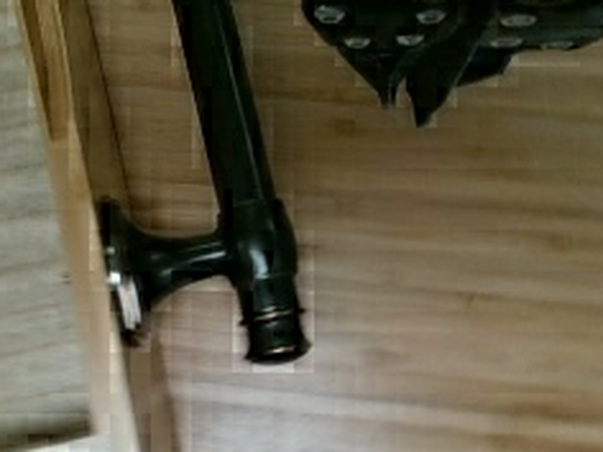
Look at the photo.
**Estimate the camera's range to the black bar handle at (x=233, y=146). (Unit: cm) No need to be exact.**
29

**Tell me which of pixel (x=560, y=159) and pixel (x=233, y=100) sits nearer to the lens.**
pixel (x=233, y=100)

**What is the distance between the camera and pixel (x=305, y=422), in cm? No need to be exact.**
34

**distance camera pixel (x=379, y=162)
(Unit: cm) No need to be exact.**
36

